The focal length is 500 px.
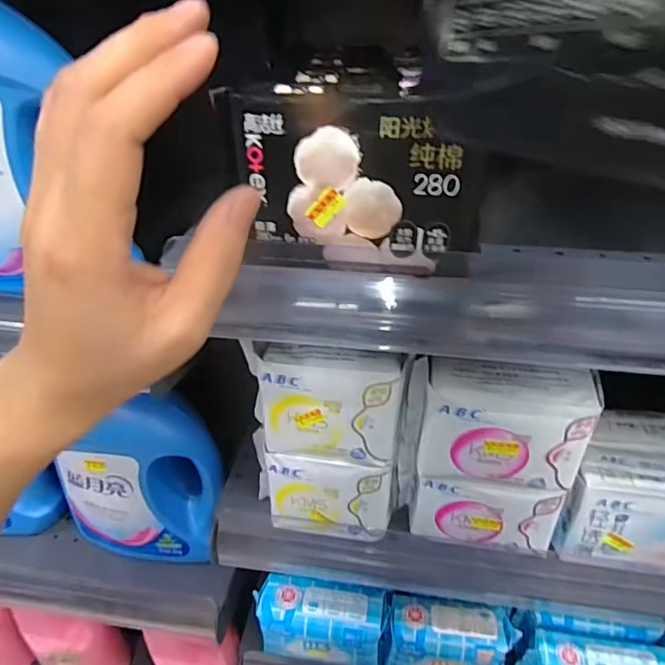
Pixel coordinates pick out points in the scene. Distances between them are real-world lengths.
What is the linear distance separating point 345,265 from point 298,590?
388 millimetres

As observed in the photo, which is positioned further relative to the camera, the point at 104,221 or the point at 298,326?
the point at 298,326

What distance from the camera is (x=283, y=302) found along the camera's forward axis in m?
0.354

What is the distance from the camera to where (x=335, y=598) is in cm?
51.3

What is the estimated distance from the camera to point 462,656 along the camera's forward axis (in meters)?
0.480

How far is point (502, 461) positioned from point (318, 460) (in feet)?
0.421

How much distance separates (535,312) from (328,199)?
0.158 meters

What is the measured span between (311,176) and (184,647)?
2.168 ft

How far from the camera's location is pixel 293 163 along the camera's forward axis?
0.250 m

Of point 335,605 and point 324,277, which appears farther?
point 335,605

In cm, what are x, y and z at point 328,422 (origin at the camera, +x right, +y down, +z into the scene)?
(-0.3, 6.2, 34.7)

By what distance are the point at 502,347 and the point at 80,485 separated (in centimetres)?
42.1

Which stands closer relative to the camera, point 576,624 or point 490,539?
point 490,539

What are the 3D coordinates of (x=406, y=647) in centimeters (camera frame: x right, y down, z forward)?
(7.2, 30.7, 48.9)

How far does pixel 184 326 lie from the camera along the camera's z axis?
181mm

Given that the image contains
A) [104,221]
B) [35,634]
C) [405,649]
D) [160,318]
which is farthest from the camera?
[35,634]

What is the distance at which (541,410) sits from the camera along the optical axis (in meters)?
0.311

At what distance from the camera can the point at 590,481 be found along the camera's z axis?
1.167 feet

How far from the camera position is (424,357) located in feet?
1.149

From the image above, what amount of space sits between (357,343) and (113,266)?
0.733 ft

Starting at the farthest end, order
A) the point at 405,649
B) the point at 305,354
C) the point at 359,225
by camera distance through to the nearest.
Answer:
the point at 405,649 > the point at 305,354 > the point at 359,225

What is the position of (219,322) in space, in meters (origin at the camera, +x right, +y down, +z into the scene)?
(-0.077, -0.007, 0.343)

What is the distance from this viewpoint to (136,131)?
0.486ft
